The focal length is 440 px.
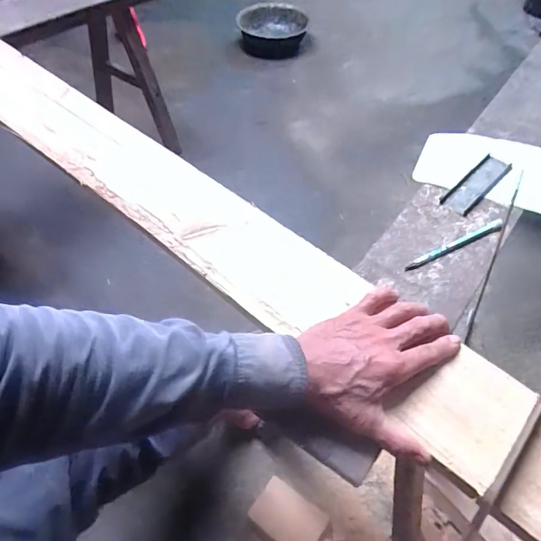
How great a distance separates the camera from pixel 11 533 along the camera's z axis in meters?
0.407

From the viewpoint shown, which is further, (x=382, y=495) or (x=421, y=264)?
(x=382, y=495)

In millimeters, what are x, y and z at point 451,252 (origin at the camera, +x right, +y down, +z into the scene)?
(225, -22, 553)

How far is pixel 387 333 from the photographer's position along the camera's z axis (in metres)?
0.421

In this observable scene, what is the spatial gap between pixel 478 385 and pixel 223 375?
0.814 ft

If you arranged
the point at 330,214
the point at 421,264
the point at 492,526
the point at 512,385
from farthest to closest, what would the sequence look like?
the point at 330,214 → the point at 492,526 → the point at 421,264 → the point at 512,385

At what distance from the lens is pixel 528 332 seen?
1.019 m

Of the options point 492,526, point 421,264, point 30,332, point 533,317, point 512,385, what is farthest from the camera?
point 533,317

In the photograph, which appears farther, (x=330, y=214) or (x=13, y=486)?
(x=330, y=214)

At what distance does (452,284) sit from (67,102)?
634 millimetres

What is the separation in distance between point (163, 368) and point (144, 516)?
60.7 cm

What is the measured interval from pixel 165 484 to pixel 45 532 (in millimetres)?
439

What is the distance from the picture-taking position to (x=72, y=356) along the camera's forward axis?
0.993ft

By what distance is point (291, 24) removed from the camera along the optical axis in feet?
6.619

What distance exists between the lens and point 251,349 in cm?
37.2

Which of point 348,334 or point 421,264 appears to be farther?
point 421,264

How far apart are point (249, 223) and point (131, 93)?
1.086 metres

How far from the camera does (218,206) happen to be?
1.913 feet

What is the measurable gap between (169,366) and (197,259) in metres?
0.198

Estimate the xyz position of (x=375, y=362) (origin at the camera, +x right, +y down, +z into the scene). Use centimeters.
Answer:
(9.3, 8.2, 39.6)

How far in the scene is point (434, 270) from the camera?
1.762ft

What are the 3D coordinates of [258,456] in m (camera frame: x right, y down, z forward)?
(-0.023, 0.356, 0.849)

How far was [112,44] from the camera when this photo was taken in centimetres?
130.3
